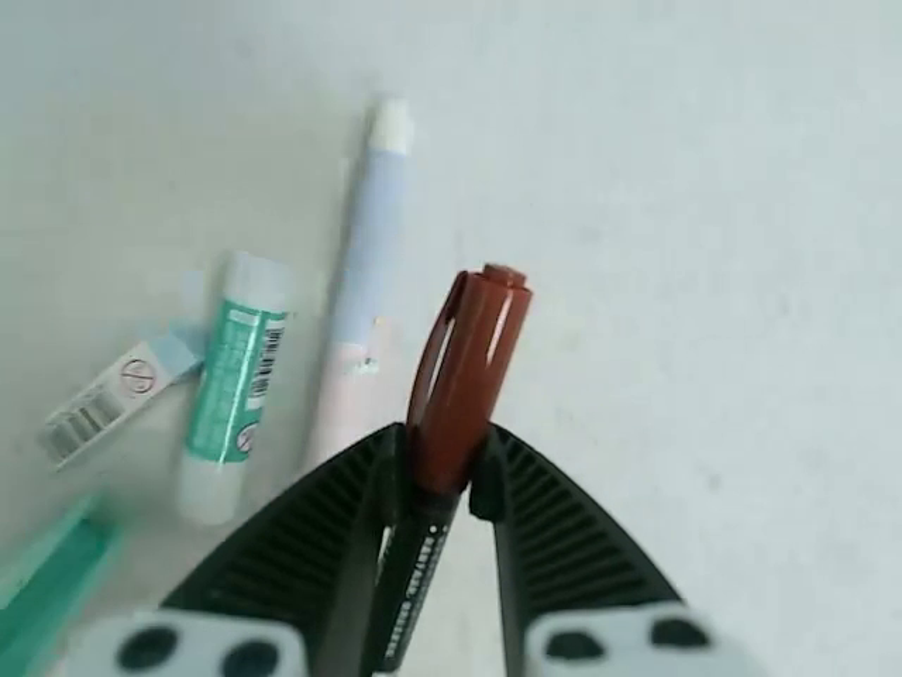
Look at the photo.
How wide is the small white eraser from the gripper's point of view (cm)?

The small white eraser has a width of 1.6 centimetres.

